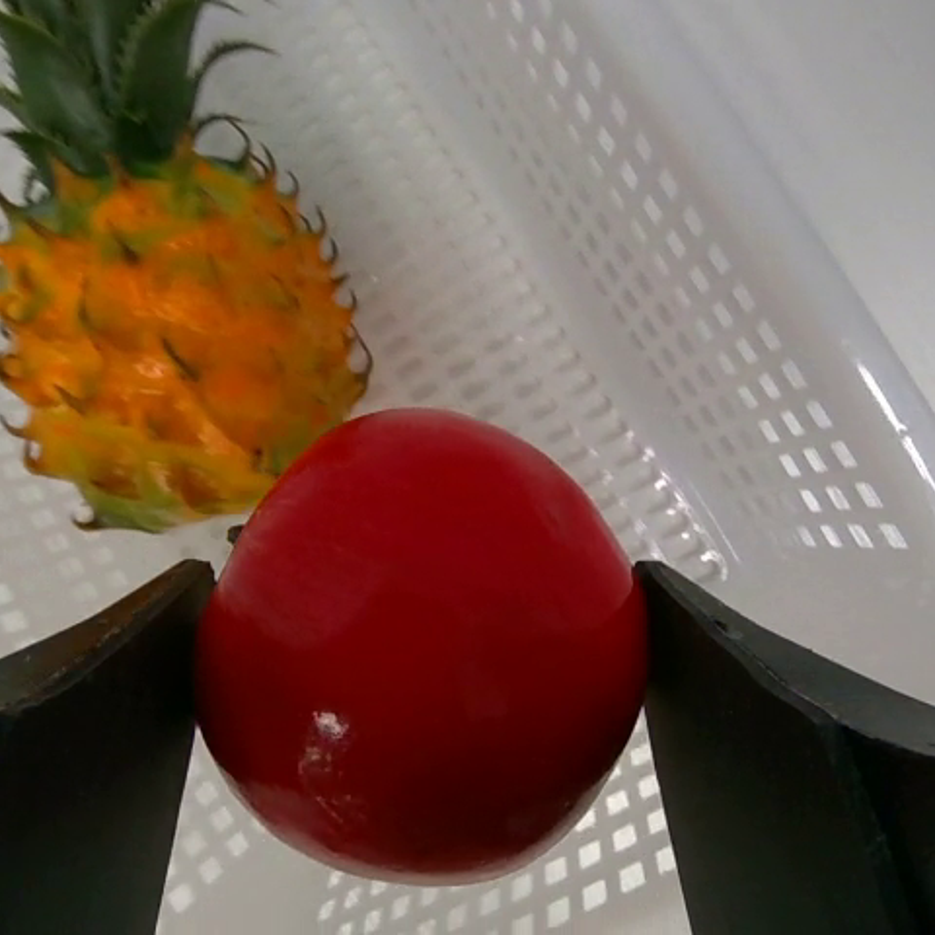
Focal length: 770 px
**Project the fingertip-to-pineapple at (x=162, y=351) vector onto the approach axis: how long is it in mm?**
In the gripper's forward direction, the gap from the tips to the pineapple at (x=162, y=351) measures 63 mm.

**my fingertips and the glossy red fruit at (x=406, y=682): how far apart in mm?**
The glossy red fruit at (x=406, y=682) lies roughly 46 mm from the fingertips.

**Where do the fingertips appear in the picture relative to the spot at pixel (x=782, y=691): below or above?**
In the picture, the fingertips are above the spot at pixel (x=782, y=691).

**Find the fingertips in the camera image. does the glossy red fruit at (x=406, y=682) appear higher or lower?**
The glossy red fruit at (x=406, y=682) is lower in the camera image.

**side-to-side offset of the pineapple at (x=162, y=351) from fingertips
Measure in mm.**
For the fingers to line up with the pineapple at (x=162, y=351), the hand should shift 65 mm left.

